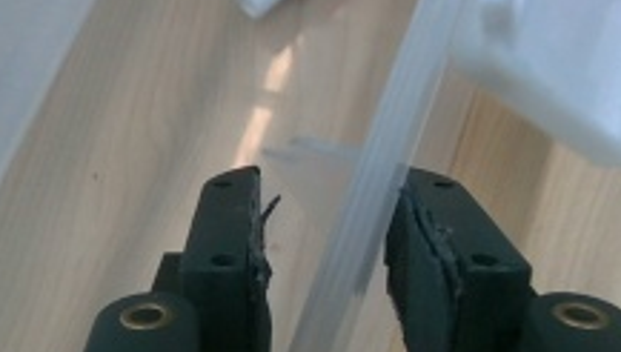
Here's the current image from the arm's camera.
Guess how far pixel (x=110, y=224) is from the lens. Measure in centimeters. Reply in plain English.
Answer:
Pixel (x=110, y=224) has a depth from the camera of 21.0 centimeters.
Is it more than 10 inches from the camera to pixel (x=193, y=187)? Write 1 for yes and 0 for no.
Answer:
0
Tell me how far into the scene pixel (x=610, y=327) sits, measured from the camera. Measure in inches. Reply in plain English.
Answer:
The distance between the lens and pixel (x=610, y=327) is 2.8 inches.
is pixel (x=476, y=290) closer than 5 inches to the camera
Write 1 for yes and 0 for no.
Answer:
1
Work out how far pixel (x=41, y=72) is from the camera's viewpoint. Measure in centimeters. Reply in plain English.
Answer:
The z-distance from the camera to pixel (x=41, y=72) is 24.0 centimeters.
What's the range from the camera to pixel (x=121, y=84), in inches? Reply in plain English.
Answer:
Along the camera's viewing axis, pixel (x=121, y=84) is 9.1 inches out.
